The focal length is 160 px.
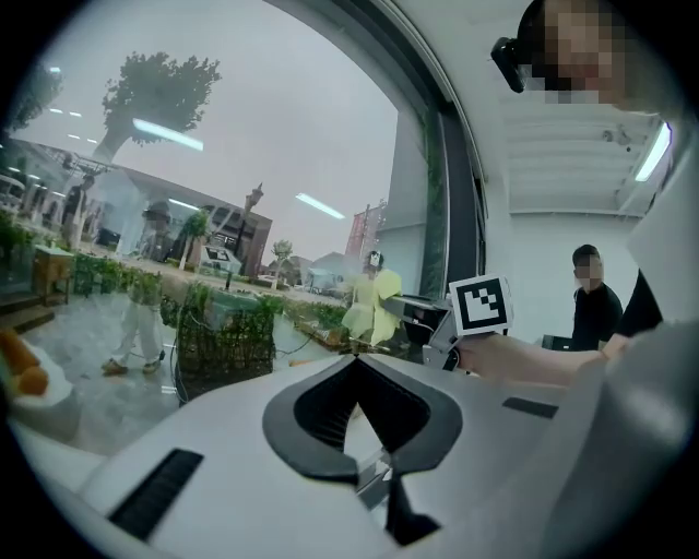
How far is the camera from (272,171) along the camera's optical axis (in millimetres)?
356

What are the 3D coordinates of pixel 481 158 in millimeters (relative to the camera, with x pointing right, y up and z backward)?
(1176, 1069, -1072)

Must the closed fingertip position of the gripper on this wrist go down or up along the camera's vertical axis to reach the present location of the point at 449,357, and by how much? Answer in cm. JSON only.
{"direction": "down", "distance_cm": 5.4}

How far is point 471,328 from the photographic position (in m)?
0.155

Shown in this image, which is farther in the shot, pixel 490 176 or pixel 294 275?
pixel 490 176

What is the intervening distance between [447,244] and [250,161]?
752mm

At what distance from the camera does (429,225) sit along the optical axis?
72.0 cm

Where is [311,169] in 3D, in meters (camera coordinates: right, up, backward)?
(-0.116, 0.313, -0.428)

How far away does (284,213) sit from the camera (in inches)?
15.25

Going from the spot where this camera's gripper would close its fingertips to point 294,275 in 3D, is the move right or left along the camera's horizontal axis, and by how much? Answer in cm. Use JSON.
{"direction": "left", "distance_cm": 15.3}

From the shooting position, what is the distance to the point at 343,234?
0.510 m

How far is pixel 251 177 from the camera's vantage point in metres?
0.324

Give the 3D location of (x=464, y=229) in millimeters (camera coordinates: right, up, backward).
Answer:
(487, 200, -615)

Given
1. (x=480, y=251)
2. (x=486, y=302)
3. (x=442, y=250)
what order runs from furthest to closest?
1. (x=480, y=251)
2. (x=442, y=250)
3. (x=486, y=302)

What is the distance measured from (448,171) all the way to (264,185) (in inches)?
33.73

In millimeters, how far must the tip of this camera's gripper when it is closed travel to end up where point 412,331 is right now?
160

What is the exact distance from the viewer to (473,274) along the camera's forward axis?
56.3 cm

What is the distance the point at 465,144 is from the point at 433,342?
42.71 inches

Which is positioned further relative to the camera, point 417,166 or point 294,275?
point 417,166

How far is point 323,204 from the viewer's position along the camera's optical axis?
46.3 centimetres

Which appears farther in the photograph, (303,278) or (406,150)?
(406,150)

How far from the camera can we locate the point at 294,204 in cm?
40.4

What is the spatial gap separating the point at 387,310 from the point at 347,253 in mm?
298

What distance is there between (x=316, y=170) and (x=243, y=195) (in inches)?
9.00

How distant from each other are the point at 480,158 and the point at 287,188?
1704mm

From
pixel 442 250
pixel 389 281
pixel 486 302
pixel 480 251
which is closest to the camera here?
pixel 486 302

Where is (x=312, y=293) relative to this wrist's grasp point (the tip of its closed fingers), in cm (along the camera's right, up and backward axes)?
(-11.2, 0.8, -32.8)
